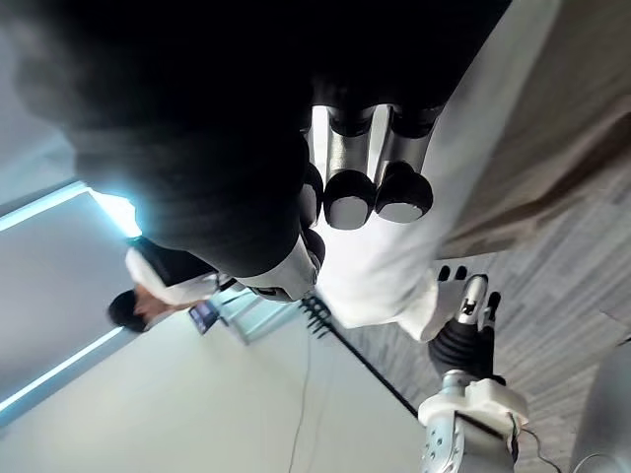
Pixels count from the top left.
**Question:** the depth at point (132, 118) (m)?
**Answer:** 0.044

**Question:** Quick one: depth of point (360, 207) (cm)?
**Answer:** 11.9

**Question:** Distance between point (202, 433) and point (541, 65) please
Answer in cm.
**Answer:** 249.9

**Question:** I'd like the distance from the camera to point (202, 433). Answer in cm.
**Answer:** 206.2

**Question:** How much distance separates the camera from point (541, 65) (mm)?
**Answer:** 152

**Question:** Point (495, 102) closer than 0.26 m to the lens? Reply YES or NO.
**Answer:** YES

